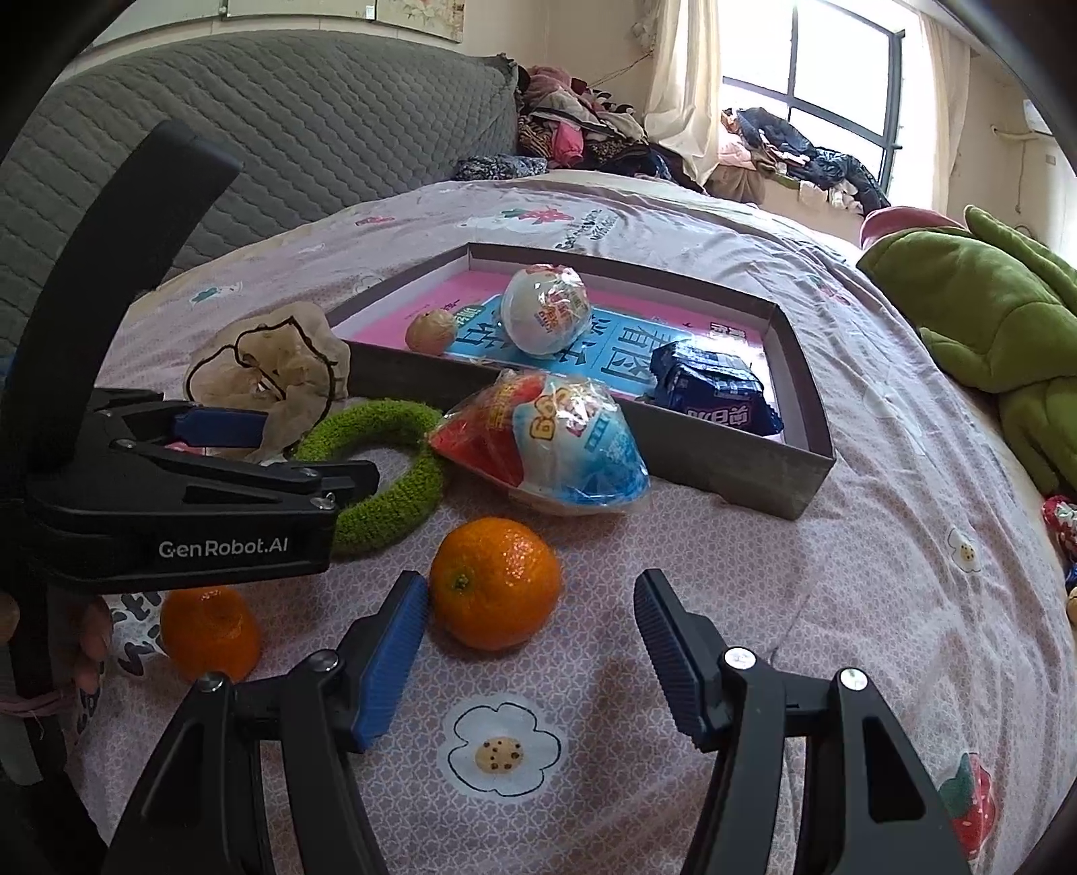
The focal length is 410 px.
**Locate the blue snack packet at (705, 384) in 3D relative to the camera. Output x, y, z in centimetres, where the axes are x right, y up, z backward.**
(8.2, 4.2, -18.4)

